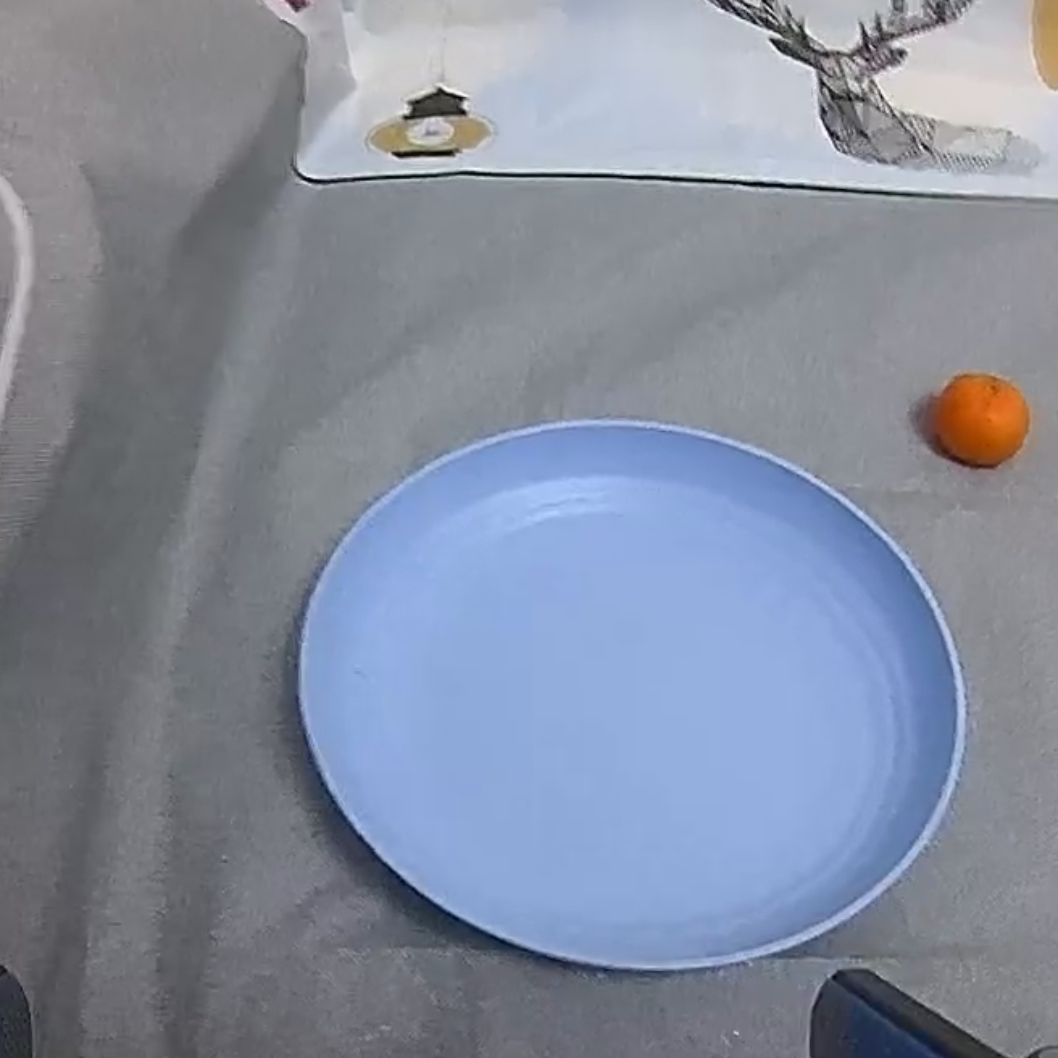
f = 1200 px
Suppose a camera move to centre the grey cloth at pixel (174,516) is too large. Which side of centre will the grey cloth at pixel (174,516) end up on, left or right?
Right

Does dragging the orange at pixel (978,420) leftward take it away from the middle of the image?
No

